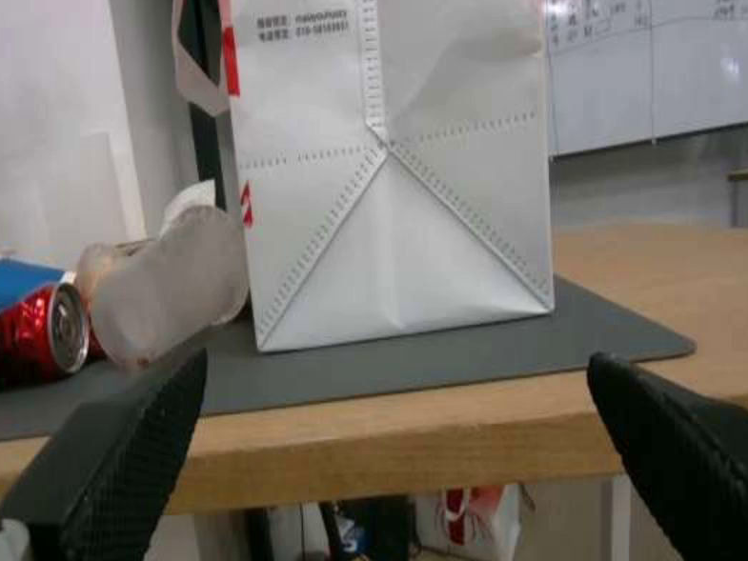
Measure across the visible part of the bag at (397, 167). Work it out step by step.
Real size: about 19.5 cm
Endpoints: (238, 174), (547, 162)
Apparent size = sqrt((547 - 238)^2 + (174 - 162)^2) = 309 px
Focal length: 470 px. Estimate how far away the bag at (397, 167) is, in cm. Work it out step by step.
Depth = focal length * real size / apparent size = 470 * 19.5 / 309 = 29.7 cm
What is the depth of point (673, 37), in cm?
230.3
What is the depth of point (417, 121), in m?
0.293
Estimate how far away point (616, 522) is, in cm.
77.5
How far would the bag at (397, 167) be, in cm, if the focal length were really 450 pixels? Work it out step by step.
Depth = focal length * real size / apparent size = 450 * 19.5 / 309 = 28.4 cm
